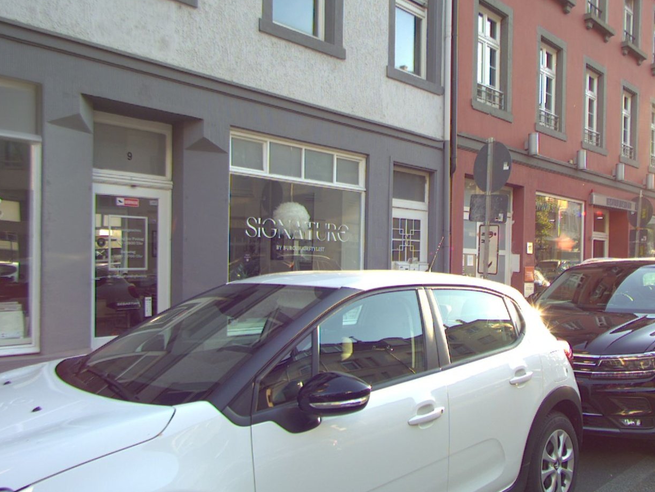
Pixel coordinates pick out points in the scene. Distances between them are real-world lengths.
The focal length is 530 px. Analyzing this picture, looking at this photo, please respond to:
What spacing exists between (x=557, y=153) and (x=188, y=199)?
9018mm

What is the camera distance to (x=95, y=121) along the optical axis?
6.33m

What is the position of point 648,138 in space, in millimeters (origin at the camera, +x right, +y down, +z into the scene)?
(9740, -3130, 15619)

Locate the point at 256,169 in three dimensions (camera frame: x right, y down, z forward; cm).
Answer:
(-91, -94, 695)

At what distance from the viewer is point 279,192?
10615mm

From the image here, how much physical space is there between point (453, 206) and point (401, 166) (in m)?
1.35

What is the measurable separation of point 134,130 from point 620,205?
13.6 m

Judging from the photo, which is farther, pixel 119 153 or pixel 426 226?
pixel 426 226

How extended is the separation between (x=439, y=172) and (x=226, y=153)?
4.12m

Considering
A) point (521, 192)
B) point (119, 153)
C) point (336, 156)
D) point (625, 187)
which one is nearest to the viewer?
point (119, 153)

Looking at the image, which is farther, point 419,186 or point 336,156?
point 419,186

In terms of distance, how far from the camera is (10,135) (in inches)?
206

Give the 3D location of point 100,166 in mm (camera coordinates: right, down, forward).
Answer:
(-2575, -865, 6221)

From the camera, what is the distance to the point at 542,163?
11.4 metres

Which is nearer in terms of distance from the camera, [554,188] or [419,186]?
[419,186]

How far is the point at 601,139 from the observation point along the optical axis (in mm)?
13628

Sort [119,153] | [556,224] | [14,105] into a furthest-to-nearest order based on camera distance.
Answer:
[556,224]
[119,153]
[14,105]

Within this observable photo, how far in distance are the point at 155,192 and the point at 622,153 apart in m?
12.9

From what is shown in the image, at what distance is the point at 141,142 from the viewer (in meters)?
6.56

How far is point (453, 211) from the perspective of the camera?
9481mm

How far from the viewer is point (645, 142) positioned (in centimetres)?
1544

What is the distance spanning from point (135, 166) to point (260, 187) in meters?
4.77

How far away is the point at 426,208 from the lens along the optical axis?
9254 mm
